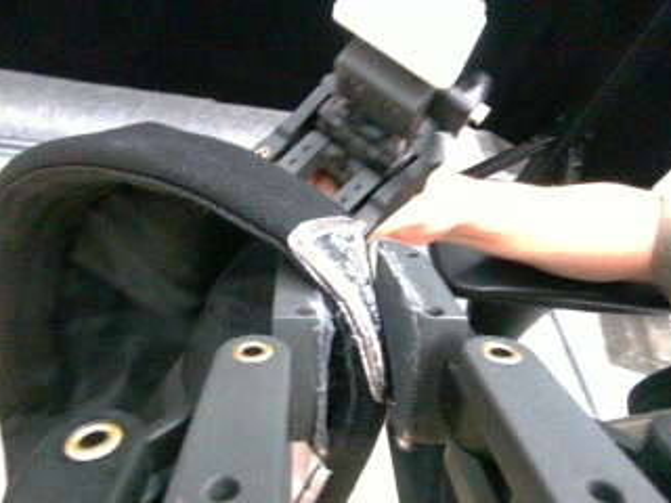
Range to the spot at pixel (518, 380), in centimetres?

6.6

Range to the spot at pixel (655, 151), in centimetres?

115.7

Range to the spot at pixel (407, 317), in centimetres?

8.4

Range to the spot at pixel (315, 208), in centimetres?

9.7

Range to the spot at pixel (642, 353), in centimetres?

122.6

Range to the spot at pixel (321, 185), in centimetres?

23.2

